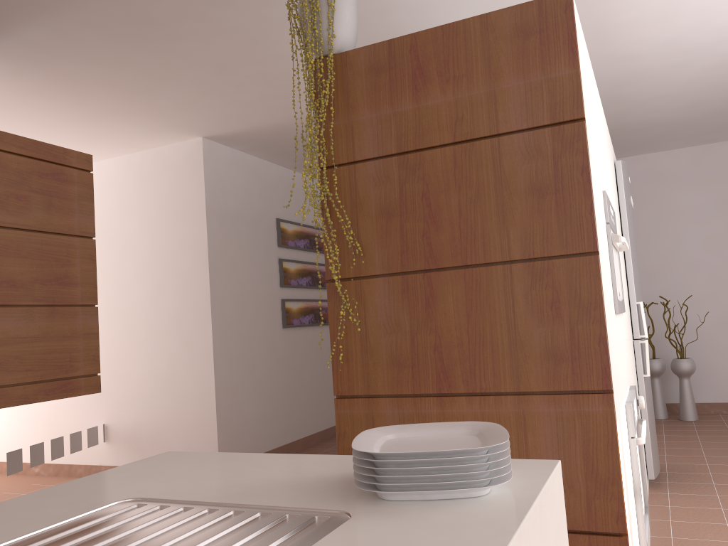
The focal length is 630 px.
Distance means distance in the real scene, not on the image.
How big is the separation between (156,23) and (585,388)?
2449 mm

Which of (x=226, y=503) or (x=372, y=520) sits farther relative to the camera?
(x=226, y=503)

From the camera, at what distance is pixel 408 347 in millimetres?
2065

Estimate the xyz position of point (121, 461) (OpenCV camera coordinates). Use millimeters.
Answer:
(-1849, 1436, 4816)

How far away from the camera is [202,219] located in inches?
181

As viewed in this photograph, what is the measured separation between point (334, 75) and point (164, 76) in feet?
5.54

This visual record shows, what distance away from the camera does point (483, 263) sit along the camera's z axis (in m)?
1.97

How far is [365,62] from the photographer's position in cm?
218

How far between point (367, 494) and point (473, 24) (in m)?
1.62

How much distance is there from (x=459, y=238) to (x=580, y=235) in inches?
14.4

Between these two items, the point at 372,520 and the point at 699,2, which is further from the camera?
the point at 699,2

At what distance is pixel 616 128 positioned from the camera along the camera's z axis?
518cm

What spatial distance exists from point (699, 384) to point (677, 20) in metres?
3.79

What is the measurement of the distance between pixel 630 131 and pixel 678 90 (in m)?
0.93

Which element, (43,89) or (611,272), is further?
(43,89)

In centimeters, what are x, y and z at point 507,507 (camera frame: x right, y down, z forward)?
(18, 30, 80)

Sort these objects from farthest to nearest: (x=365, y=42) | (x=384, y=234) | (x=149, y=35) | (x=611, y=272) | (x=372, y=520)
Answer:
(x=365, y=42) → (x=149, y=35) → (x=611, y=272) → (x=384, y=234) → (x=372, y=520)

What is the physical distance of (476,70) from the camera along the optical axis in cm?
201

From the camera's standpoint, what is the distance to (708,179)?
5901mm

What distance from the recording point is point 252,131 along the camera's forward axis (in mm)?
4582

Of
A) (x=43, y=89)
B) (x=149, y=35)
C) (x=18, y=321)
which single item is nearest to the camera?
(x=18, y=321)

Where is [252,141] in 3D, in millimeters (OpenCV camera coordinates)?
(-854, -1007, 4839)

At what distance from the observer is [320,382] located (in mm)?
5872
